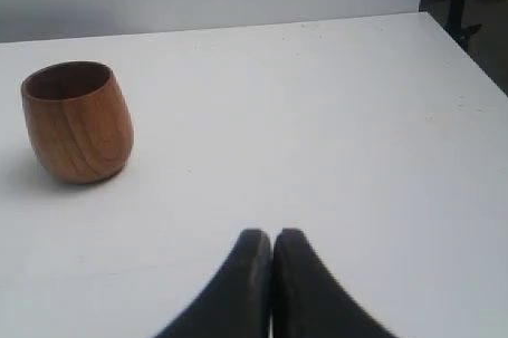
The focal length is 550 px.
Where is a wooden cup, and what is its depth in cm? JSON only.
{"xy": [77, 121], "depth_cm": 39.1}
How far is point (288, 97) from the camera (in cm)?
54.2
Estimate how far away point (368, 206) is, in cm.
40.3
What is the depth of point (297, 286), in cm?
9.6
